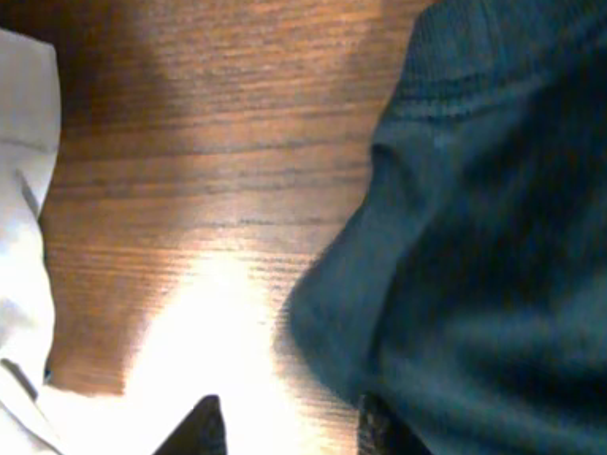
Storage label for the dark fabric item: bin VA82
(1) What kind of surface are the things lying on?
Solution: A brown wooden surface
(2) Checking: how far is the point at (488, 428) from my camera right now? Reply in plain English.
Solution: I'd estimate 135 mm.
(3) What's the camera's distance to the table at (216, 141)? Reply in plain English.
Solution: Close to 141 mm.
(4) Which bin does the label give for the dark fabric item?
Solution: The label gives bin VA82.
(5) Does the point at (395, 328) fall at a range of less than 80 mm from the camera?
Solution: nope
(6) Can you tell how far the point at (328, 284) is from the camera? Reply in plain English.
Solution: I'd say 143 mm.
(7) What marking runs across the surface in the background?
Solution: Dark, roughly parallel lines run across it.
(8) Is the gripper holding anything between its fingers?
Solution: No, nothing is between them
